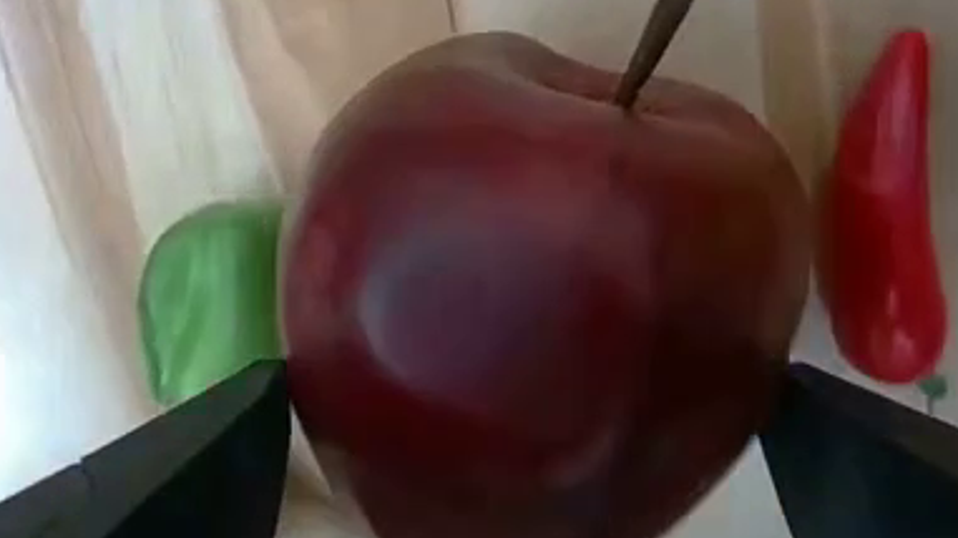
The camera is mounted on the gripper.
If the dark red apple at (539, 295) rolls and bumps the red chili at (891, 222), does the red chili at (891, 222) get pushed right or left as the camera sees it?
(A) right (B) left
(A)
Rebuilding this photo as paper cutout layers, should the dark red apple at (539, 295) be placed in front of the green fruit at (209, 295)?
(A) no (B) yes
(B)
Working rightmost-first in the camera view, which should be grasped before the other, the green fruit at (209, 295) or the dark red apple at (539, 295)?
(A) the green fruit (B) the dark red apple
(B)
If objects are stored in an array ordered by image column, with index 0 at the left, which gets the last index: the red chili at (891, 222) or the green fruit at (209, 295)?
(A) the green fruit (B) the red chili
(B)
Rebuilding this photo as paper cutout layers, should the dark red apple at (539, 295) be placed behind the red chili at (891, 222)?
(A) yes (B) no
(B)
